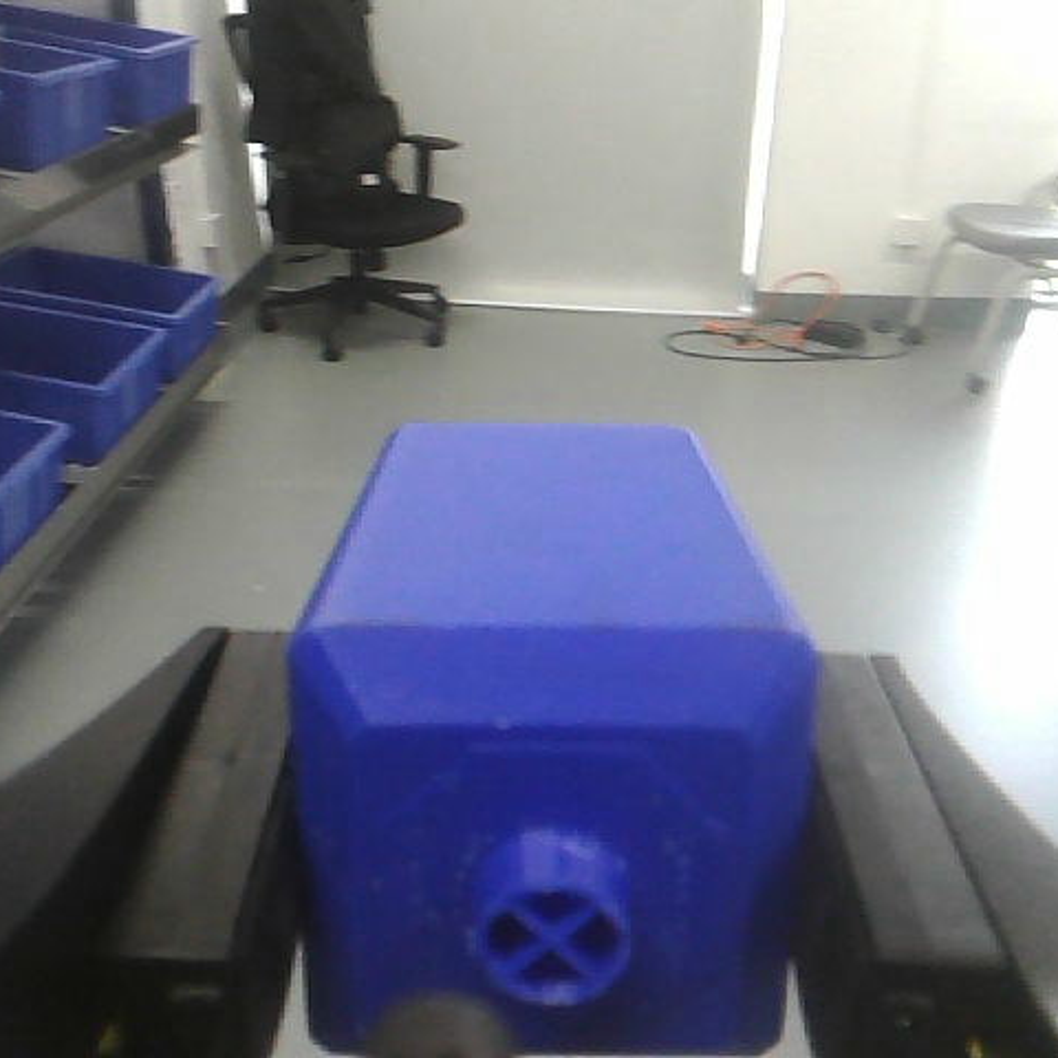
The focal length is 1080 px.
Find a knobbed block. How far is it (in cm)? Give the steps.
Pixel: (554, 772)
Edge pixels: (294, 740), (812, 740)
Size in the image = 812 - 294 = 518 px
Physical size ≈ 4.3 cm
Distance from the camera = focal length × physical size / size in the image = 1080 × 4.3 / 518 = 9.0 cm
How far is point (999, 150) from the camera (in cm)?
326.2
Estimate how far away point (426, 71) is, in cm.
337.5
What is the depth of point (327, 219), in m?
3.179
